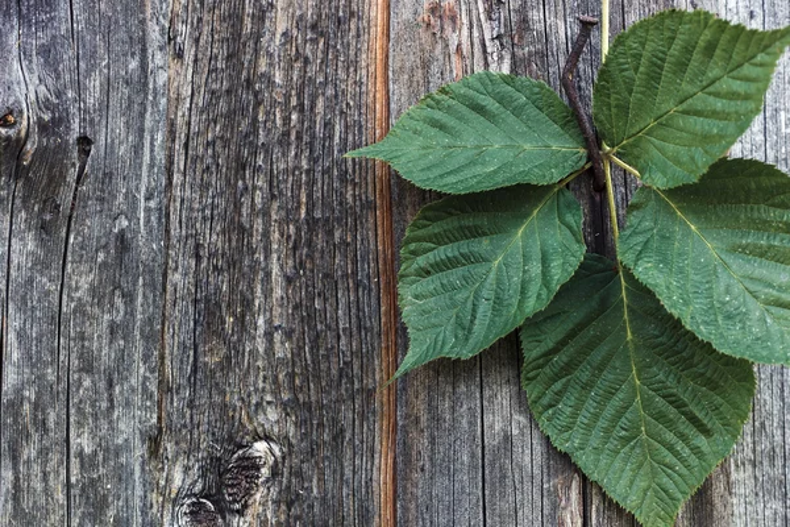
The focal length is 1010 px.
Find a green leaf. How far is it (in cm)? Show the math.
Position in the image: (485, 137)
Opposite edges: (350, 153), (577, 129)
Apparent span = √((577 − 350)² + (153 − 129)²) = 228 px
Real span ≈ 7.5 cm
Depth = focal length × real span / apparent span = 1010 × 7.5 / 228 = 33.2 cm
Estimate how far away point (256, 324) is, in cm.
35.3
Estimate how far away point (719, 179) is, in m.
0.325
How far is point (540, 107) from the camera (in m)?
0.336
